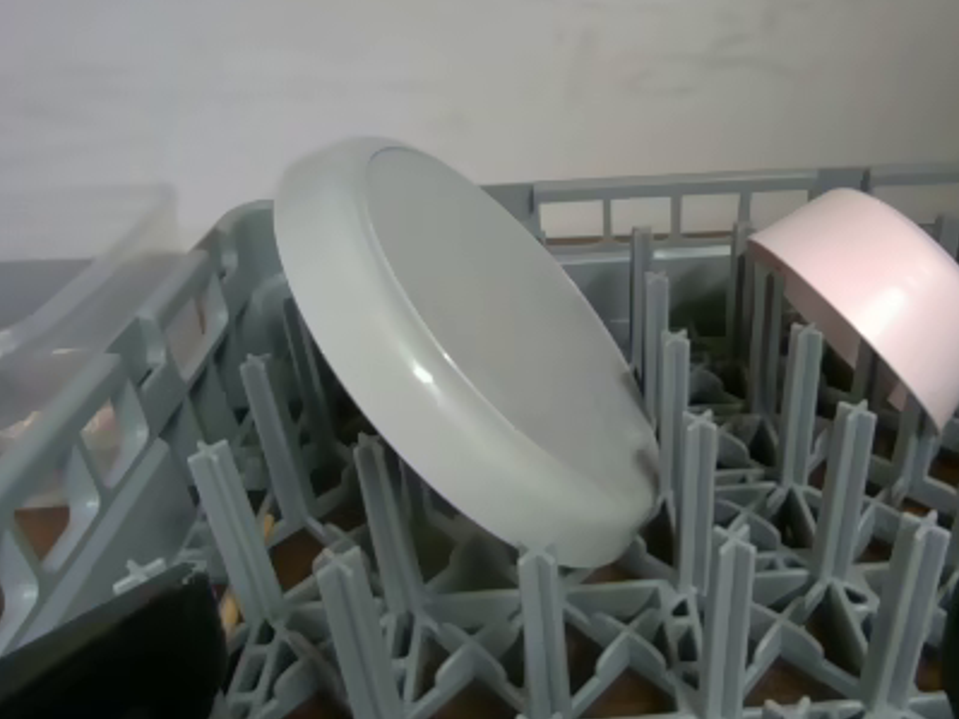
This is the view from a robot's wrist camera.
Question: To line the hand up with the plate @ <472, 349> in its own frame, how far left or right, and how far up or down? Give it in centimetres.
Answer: 3.5 to the left, 3.5 down

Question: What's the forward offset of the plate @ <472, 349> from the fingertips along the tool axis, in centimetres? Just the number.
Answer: 14.1

